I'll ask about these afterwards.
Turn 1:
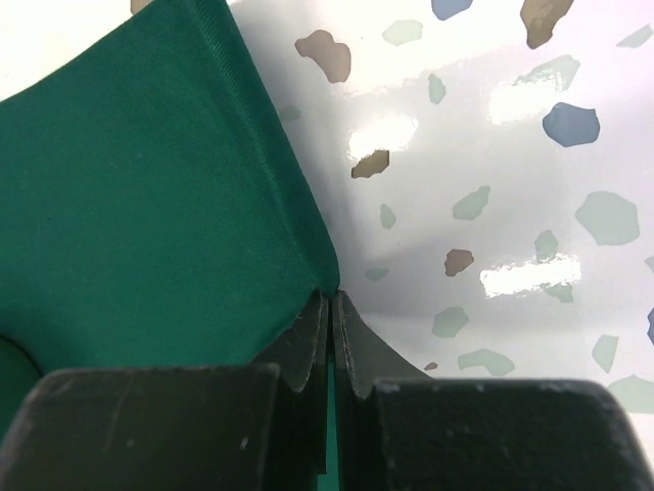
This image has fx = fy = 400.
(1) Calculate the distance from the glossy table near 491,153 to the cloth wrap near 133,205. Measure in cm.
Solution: 12.5 cm
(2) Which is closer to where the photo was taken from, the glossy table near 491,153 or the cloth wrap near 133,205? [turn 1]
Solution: the glossy table
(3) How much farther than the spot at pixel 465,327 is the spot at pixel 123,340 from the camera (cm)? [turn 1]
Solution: 3.2 cm
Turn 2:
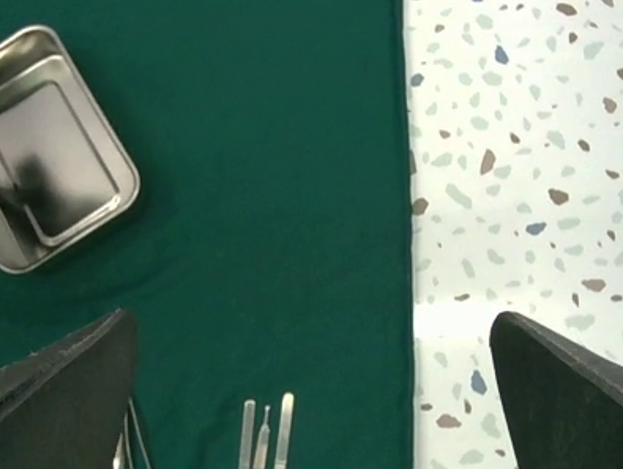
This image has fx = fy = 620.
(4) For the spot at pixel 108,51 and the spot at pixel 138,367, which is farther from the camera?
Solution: the spot at pixel 108,51
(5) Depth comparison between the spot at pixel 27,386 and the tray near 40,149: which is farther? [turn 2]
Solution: the tray near 40,149
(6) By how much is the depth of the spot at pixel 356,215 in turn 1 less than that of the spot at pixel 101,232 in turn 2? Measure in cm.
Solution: 49.3 cm
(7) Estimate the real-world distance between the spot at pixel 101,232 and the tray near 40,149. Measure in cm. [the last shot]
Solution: 12.4 cm
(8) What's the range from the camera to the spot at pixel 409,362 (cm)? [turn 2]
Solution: 55.9 cm
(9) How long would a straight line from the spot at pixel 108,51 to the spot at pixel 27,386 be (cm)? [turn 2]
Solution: 65.8 cm
